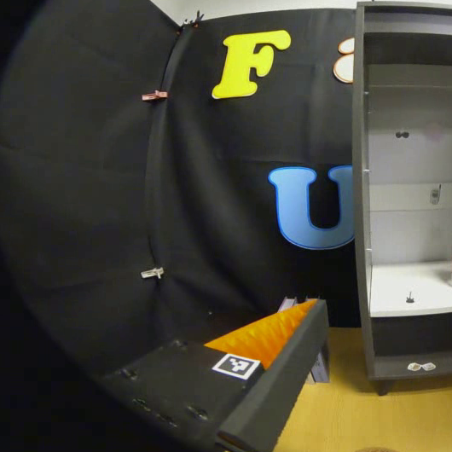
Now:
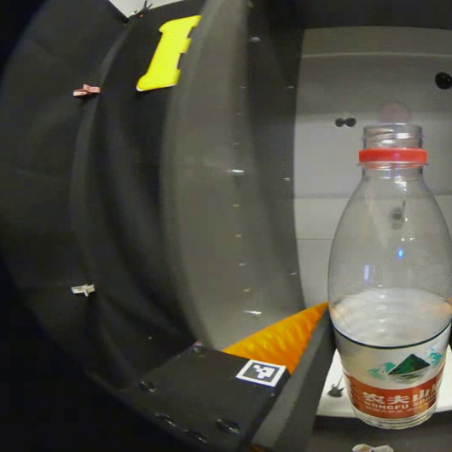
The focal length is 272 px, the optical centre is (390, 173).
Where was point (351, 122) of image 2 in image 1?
[406, 135]
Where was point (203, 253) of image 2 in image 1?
[362, 210]
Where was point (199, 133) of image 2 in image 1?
[361, 153]
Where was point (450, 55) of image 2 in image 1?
out of view
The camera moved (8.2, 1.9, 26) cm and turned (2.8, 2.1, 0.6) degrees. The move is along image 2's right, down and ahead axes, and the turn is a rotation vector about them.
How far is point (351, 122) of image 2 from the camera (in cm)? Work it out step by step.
In image 1: (406, 135)
Lens distortion: too large to triangulate
Depth ≈ 45.6 cm
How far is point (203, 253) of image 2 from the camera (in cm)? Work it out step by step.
In image 1: (362, 210)
Lens distortion: too large to triangulate
Depth ≈ 16.3 cm
